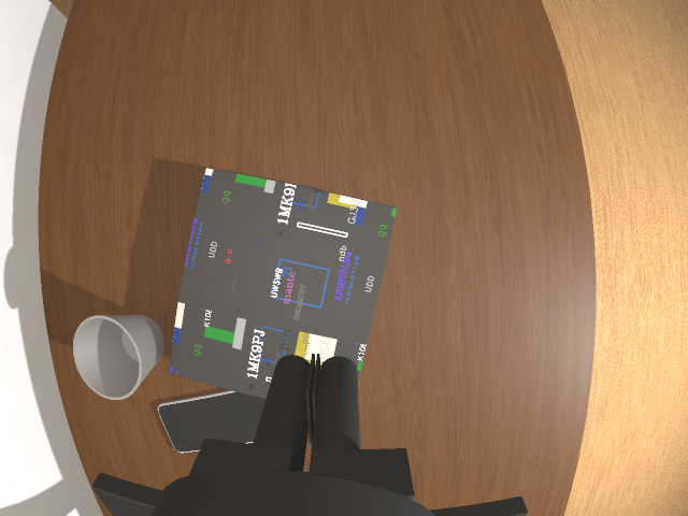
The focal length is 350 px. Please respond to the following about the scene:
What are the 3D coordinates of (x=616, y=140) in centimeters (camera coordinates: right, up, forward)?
(119.0, 51.4, 115.4)

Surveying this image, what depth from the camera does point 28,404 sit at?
16.25 inches

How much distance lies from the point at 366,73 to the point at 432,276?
0.868ft

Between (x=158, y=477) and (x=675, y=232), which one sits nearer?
(x=158, y=477)

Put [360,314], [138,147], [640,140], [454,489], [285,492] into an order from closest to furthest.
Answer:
[285,492] → [360,314] → [138,147] → [454,489] → [640,140]

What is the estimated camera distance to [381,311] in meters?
0.403

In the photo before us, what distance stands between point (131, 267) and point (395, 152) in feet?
1.153

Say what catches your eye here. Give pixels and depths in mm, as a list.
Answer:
- cup [116, 353]: 359 mm
- phone [211, 419]: 382 mm
- box [275, 280]: 347 mm

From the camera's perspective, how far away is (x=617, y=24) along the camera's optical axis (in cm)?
116.4

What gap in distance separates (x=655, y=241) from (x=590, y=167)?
532 millimetres

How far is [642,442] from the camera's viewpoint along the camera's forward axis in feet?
3.933

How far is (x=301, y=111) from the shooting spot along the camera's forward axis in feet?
1.291

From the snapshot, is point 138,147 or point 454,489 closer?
point 138,147

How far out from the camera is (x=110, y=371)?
1.089ft

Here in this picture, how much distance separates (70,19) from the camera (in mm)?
362

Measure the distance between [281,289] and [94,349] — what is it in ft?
0.774

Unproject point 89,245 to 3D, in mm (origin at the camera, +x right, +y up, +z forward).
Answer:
(-331, 16, 376)

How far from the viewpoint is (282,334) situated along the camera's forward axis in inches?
13.70
